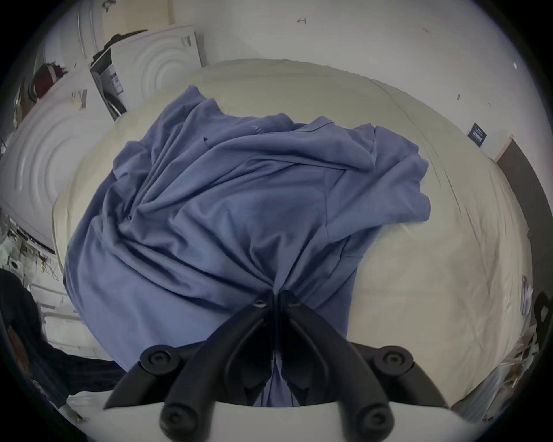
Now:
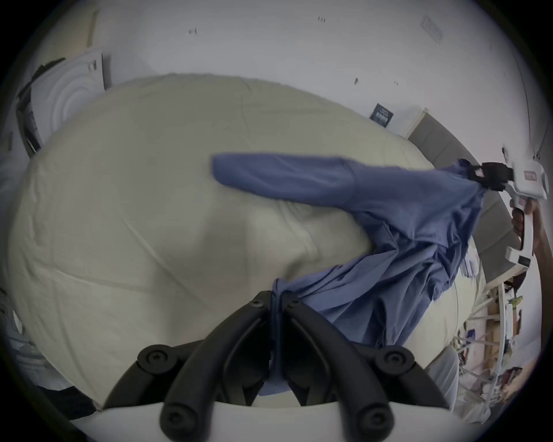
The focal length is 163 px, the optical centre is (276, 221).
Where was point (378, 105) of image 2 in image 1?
[475, 124]
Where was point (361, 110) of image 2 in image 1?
[460, 126]
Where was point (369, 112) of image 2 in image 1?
[467, 130]
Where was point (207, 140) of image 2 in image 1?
hidden
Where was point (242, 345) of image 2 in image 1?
on the gripper
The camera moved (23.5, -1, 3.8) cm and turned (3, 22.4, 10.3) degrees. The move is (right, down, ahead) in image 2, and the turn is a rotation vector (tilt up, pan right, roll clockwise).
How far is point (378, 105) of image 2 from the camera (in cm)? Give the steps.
Match in image 1: (475, 124)
Lens distortion: too large to triangulate
Depth: about 78.9 cm
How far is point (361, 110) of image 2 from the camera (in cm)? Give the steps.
Match in image 1: (460, 126)
Lens distortion: too large to triangulate
Depth: about 84.0 cm
